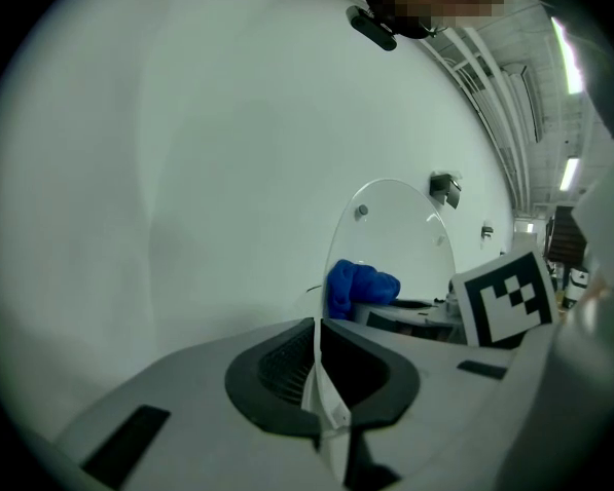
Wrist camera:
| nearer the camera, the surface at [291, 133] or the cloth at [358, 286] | the cloth at [358, 286] |
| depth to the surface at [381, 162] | 518 millimeters |
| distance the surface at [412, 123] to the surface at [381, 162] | 364 millimeters |
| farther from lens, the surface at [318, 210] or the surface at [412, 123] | the surface at [412, 123] |
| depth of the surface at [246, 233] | 420 millimeters |
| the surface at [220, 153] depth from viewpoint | 365 millimeters |
